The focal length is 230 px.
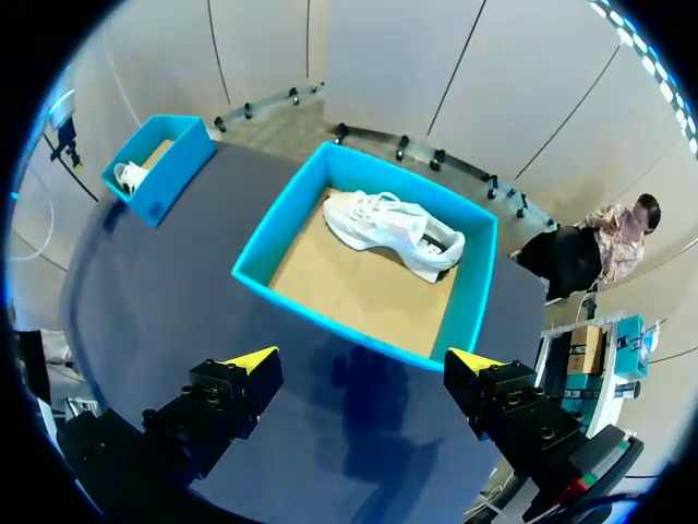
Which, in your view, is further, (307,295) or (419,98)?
(419,98)

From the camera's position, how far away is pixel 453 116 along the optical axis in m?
1.262

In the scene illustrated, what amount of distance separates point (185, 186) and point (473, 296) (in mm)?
775

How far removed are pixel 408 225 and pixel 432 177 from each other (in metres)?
1.443

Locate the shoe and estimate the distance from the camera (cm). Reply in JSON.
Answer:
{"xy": [393, 229], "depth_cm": 38.4}

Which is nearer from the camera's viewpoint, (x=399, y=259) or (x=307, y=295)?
(x=307, y=295)

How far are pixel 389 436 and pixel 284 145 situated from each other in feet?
6.233

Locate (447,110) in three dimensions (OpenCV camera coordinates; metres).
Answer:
(0.578, -1.091, 1.239)

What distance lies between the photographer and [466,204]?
0.395 metres

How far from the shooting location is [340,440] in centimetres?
35.0

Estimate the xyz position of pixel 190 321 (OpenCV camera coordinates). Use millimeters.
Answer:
(-377, 115, 383)

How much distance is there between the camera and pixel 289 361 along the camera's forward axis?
392 millimetres

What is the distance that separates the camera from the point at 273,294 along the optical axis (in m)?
0.293

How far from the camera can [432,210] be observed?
45.2 centimetres

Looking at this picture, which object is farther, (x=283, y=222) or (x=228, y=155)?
(x=228, y=155)

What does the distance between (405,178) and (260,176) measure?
14.66 inches

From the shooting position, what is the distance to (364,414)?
375 mm

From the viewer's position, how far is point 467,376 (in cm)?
8.8
